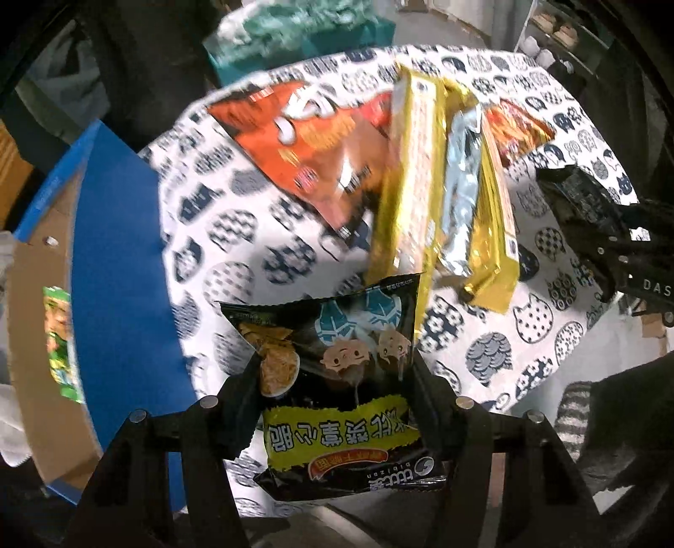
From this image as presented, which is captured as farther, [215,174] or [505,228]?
[215,174]

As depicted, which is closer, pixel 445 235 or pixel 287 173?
pixel 445 235

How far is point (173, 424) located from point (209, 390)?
0.402ft

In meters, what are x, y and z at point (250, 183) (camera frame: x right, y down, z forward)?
(-0.076, -0.090, 0.210)

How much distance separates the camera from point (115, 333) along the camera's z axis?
4.49 inches

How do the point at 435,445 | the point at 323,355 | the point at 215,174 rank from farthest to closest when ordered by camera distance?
1. the point at 215,174
2. the point at 323,355
3. the point at 435,445

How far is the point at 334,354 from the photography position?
0.093 metres

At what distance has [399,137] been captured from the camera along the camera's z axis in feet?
0.499

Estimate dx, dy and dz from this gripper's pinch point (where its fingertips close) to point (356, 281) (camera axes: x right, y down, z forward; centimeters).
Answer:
(1.6, -3.7, 6.5)

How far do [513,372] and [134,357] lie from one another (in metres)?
0.262

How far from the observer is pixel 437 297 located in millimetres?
185

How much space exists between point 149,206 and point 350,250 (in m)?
0.200

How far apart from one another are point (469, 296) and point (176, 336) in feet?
0.760

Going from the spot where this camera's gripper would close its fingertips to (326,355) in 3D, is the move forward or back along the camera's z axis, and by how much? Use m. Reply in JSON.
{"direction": "back", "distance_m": 0.038}

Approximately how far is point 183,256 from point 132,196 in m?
0.078

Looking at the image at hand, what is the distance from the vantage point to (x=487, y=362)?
0.158 metres

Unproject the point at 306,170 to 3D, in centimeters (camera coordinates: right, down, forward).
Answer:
(-2.1, -8.1, 17.2)

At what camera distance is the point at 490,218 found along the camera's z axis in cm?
15.1

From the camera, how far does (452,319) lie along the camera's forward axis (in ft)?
0.583

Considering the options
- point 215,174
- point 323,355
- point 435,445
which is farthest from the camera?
point 215,174

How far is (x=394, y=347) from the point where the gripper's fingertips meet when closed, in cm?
4.3

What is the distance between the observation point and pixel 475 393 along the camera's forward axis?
0.151 meters

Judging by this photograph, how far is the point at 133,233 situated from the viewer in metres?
0.162

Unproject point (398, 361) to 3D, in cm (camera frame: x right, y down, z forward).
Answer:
(2.4, 2.9, 9.3)

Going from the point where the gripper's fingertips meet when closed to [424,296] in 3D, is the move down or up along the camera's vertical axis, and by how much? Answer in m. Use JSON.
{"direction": "up", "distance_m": 0.027}

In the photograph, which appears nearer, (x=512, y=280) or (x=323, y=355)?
(x=323, y=355)

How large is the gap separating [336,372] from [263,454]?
12.6 centimetres
